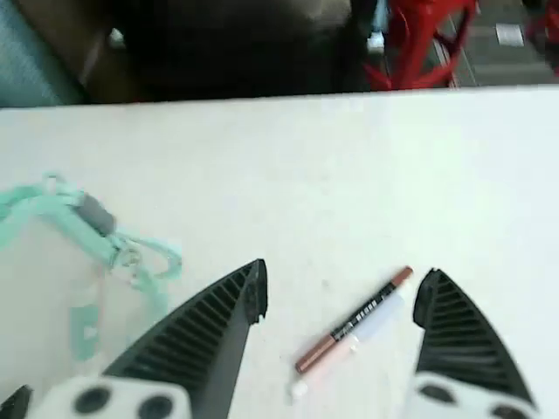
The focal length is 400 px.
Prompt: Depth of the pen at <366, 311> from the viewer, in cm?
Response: 37.9 cm

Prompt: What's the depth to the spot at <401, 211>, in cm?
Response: 44.1 cm

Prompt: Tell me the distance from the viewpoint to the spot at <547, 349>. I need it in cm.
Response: 36.3 cm

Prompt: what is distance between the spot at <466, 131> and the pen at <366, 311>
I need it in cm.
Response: 26.1 cm

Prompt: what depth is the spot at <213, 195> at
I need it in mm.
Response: 459 mm

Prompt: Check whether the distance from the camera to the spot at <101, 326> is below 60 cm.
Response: yes

